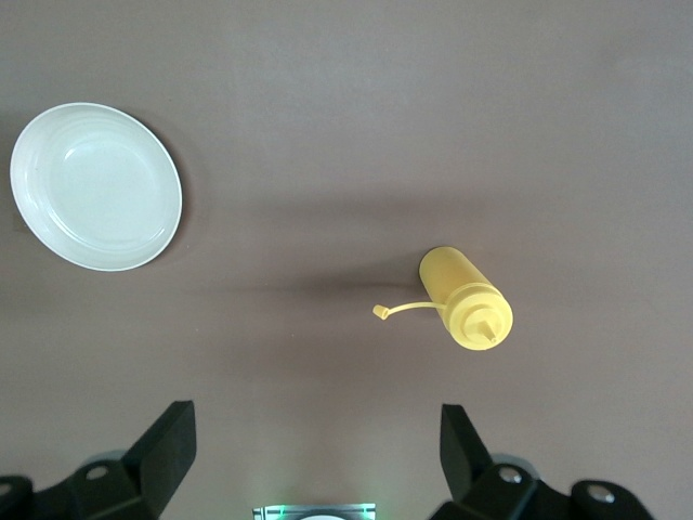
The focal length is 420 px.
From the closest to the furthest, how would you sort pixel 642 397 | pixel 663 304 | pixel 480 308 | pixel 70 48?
pixel 480 308
pixel 70 48
pixel 663 304
pixel 642 397

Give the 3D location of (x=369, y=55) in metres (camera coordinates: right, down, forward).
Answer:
(0.023, -0.235, 0.476)

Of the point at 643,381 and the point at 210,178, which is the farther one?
the point at 643,381

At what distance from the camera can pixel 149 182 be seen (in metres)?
0.507

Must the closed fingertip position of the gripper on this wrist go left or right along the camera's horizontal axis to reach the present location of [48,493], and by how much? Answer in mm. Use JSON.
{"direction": "left", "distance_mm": 66}

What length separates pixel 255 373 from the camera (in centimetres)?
59.6

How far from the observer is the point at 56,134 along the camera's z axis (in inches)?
19.02

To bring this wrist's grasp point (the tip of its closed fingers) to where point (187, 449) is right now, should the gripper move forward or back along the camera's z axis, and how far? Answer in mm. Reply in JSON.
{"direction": "back", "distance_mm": 19}

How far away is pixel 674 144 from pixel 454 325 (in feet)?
1.255

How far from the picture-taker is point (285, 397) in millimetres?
609

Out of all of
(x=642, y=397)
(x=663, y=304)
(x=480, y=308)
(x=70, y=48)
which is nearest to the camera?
(x=480, y=308)

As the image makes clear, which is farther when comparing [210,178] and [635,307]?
[635,307]

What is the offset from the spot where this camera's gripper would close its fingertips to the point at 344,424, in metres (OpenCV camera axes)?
(0.004, 0.183, 0.462)

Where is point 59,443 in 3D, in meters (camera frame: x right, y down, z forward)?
(-0.437, 0.274, 0.625)

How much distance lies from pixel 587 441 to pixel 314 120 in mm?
623

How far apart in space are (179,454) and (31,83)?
1.750ft

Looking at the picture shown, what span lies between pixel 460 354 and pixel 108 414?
1.710 ft

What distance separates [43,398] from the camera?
60.2 centimetres

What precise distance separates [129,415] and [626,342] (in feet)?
2.393

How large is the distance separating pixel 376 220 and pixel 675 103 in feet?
1.258

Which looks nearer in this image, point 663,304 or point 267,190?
point 267,190

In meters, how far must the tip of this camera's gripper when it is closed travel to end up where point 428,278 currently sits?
0.347

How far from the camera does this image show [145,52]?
470mm

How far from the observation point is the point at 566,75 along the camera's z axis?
0.486 m

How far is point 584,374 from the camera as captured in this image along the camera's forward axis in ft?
1.993

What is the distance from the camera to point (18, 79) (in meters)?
0.476

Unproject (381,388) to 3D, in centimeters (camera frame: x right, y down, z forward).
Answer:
(4.7, 18.3, 60.8)
